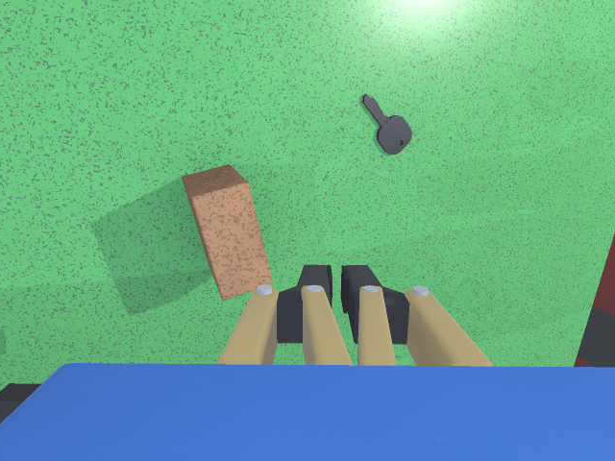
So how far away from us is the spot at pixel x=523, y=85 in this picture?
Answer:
Looks like 35.5 centimetres.
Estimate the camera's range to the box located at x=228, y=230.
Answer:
Depth: 23.9 centimetres.
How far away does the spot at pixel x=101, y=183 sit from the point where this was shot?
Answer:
It's about 26.2 centimetres away.
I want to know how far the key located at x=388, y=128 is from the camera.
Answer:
Roughly 31.8 centimetres from the viewpoint.
